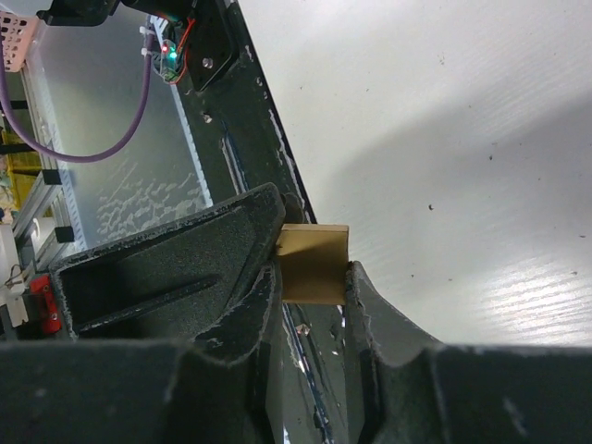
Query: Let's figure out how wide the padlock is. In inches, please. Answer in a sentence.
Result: It's about 1.0 inches across.
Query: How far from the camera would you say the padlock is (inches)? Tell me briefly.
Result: Roughly 5.6 inches from the viewpoint.
